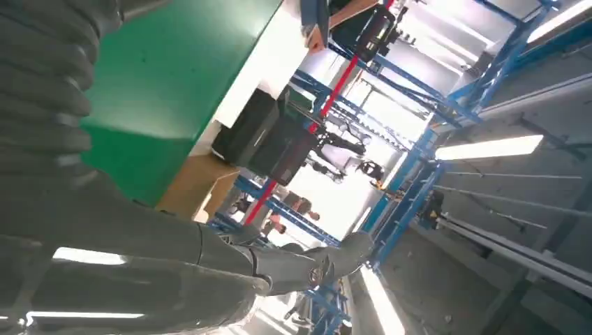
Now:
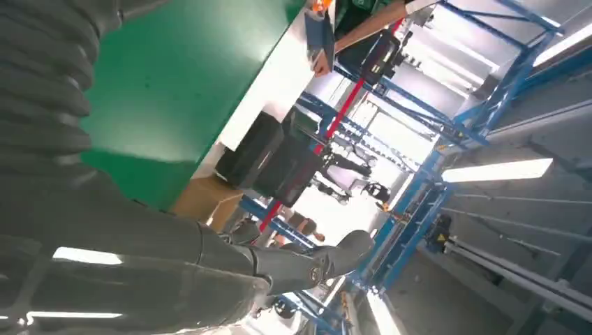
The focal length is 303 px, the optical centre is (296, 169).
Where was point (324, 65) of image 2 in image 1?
[318, 41]
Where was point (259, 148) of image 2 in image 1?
[254, 126]
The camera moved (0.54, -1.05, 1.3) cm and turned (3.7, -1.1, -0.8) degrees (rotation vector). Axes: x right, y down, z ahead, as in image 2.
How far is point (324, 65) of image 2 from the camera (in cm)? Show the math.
Match in image 1: (318, 41)
Lens distortion: small
Without the rotation = (318, 41) rotated by (-3.7, 1.1, 0.8) degrees = (325, 64)
Parallax in x = 325 - 324 = 1 px, too small to triangulate
Estimated depth ≈ 126.5 cm
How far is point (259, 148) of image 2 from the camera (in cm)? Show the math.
Match in image 1: (254, 126)
Lens distortion: small
Without the rotation = (254, 126) rotated by (-3.7, 1.1, 0.8) degrees = (261, 145)
Parallax in y = 145 - 148 = -3 px, too small to triangulate
Estimated depth ≈ 94.2 cm
